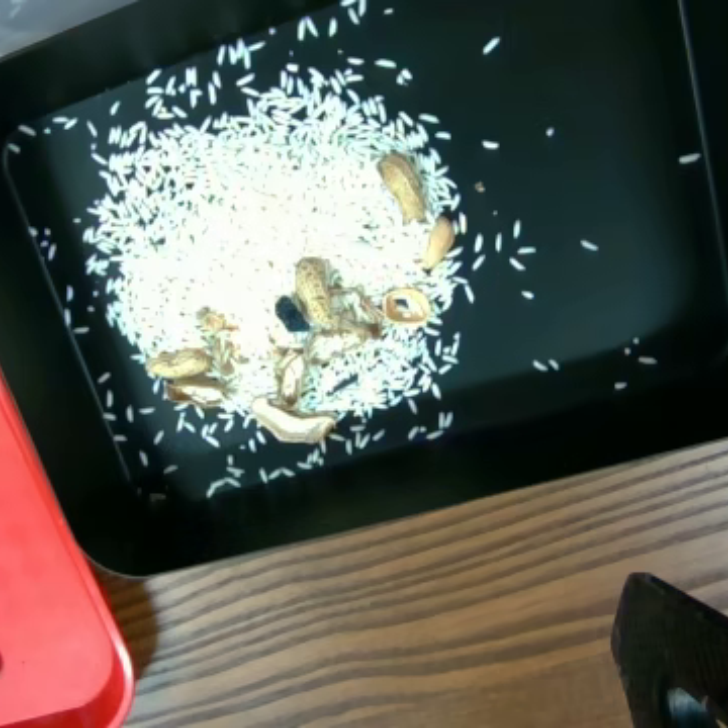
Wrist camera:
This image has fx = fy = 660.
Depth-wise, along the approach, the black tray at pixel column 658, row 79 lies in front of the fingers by 6.7 inches.
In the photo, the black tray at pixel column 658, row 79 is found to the right of the gripper.
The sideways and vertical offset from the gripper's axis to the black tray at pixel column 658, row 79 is 4.8 inches to the right and 2.6 inches up.
